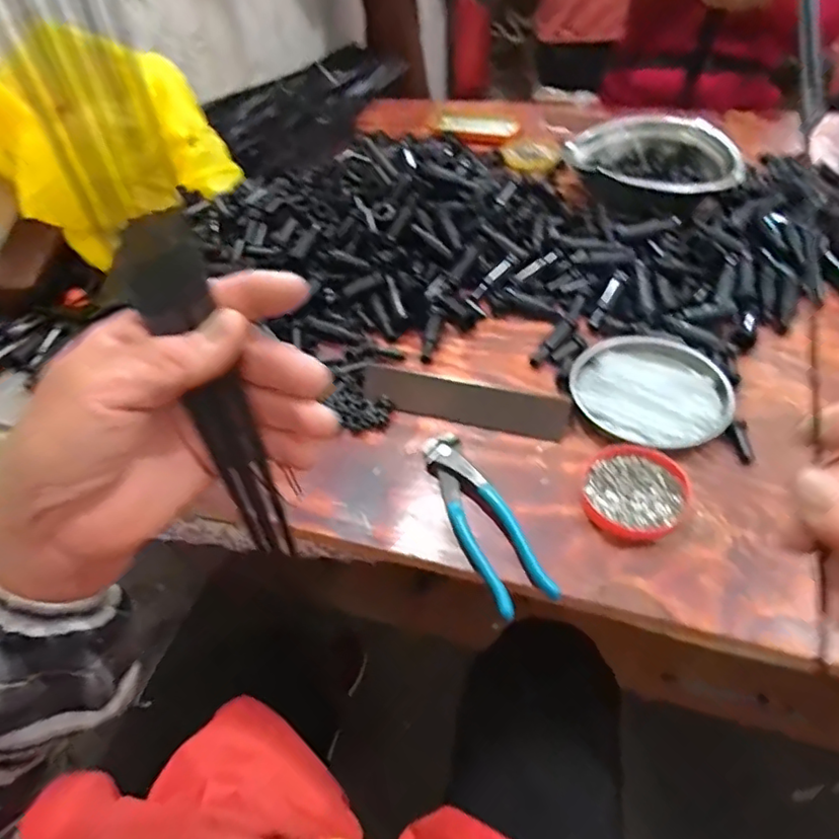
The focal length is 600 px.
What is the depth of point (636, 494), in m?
0.463
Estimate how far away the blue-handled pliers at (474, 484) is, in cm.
47.0
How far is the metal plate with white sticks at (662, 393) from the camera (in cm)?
54.6
